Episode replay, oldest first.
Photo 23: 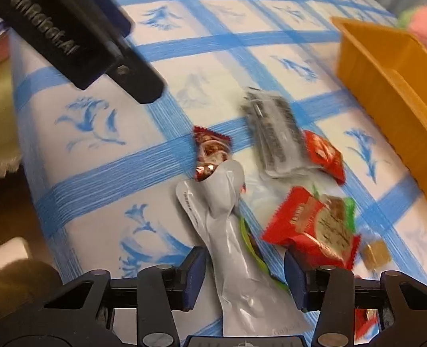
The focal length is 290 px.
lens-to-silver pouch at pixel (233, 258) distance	15 cm
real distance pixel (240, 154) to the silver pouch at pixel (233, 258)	9 cm
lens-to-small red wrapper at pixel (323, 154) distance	21 cm
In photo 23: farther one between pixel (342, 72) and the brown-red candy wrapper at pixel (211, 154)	pixel (342, 72)
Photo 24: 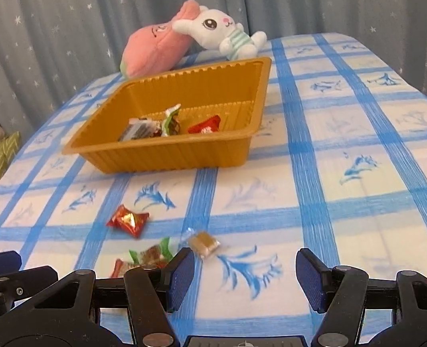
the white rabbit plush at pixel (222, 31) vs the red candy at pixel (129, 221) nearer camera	the red candy
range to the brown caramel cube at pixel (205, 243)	26 cm
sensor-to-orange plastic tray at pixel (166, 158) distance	36 cm
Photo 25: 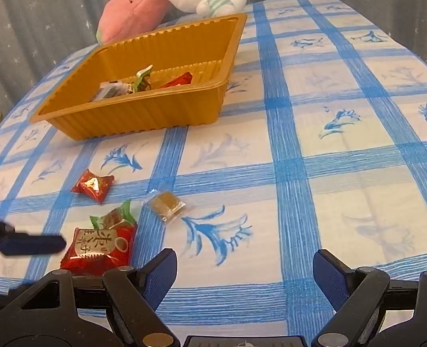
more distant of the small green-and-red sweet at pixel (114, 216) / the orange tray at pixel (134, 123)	the orange tray
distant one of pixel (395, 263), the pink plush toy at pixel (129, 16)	the pink plush toy at pixel (129, 16)
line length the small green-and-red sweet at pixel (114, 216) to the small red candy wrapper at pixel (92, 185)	6 cm
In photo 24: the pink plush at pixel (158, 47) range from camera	62 cm
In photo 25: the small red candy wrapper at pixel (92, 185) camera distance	28 cm
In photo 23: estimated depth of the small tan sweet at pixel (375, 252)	19 cm
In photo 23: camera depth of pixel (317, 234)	16 cm
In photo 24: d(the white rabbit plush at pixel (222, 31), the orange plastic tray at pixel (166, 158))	35 cm
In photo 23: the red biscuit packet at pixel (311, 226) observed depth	16 cm
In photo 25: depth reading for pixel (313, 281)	17 cm
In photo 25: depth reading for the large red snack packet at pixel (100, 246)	20 cm
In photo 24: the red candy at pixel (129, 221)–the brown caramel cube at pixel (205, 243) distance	9 cm
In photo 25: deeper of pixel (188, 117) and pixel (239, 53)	pixel (239, 53)
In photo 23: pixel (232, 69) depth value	27 cm
